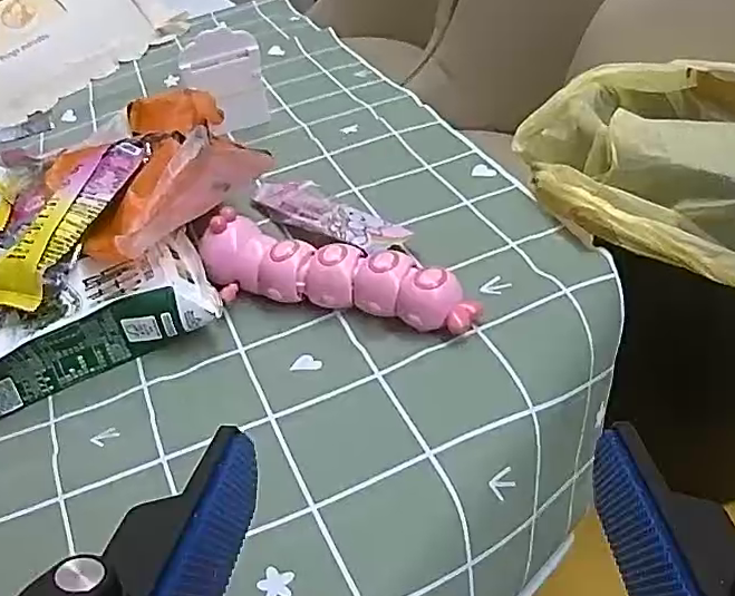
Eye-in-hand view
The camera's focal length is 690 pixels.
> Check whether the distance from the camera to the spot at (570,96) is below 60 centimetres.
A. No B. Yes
B.
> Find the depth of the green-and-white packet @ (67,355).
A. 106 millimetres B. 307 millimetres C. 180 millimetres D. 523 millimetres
B.
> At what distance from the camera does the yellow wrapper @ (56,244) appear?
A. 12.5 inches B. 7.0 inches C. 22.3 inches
A.
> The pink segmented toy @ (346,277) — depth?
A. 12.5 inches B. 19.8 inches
A.
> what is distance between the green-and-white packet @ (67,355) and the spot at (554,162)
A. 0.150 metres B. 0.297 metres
B.
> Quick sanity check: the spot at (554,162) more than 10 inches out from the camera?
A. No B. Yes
B.
